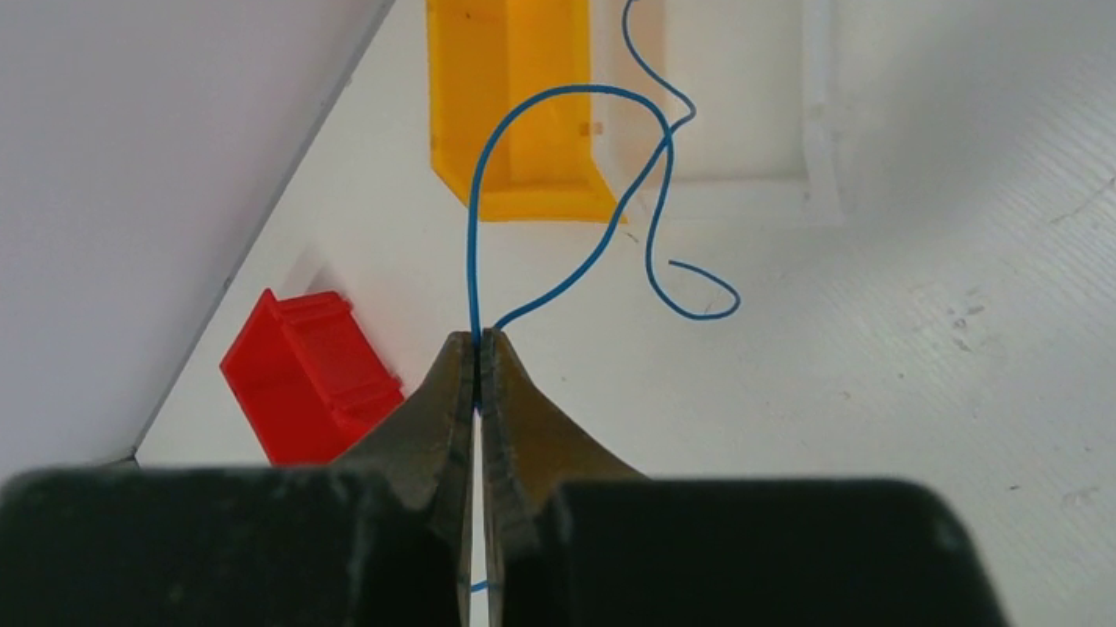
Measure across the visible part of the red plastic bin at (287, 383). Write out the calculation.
Real size ≈ 13.2 cm
Edges: (242, 410), (362, 335)
Size in pixels = √((362 - 242)² + (410 - 335)²) = 142 px
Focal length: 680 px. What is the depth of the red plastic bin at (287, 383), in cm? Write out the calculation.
Depth = focal length · real size / size in pixels = 680 · 13.2 / 142 = 63.2 cm
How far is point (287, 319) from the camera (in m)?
0.58
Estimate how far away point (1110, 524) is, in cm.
31.8
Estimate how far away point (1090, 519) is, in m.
0.32
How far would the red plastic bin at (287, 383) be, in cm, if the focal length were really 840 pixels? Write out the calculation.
Depth = focal length · real size / size in pixels = 840 · 13.2 / 142 = 78.1 cm
